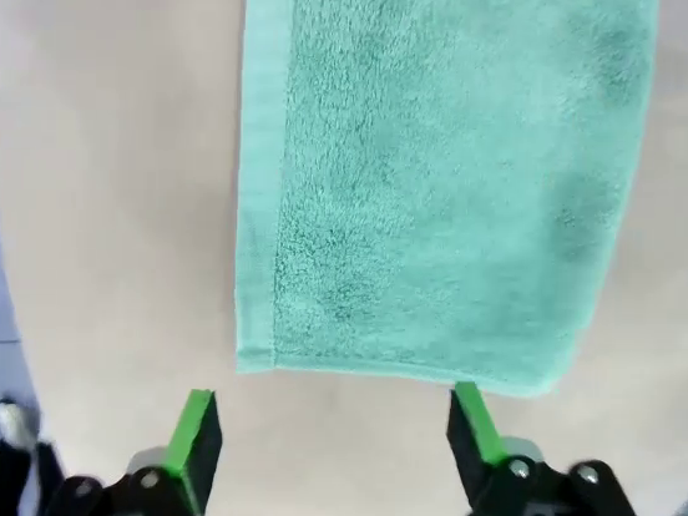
Input: Camera-to-spot at pixel [662, 31] range? Tell me briefly.
Output: Looks like 15.5 centimetres.
Input: Guess how far the spot at pixel [586, 394] is from the lens. Tell me briefly.
Output: About 24.4 centimetres.
Input: Out of the spot at pixel [384, 329] and the spot at pixel [520, 51], which one is the farther away? Answer in a sentence.
Output: The more distant is the spot at pixel [384, 329].
Input: Tell me which of the spot at pixel [173, 86] and the spot at pixel [492, 211] sits nearer to the lens. Tell me briefly.
Output: Going with the spot at pixel [173, 86].
Input: Tell me how far into the scene the spot at pixel [137, 120] sits, measured from the camera. Tell me briefly.
Output: Approximately 16.7 centimetres.
Input: What is the true 3D distance from the spot at pixel [520, 51] to the spot at pixel [662, 31]? Tell me briefly.
Output: About 8.2 centimetres.
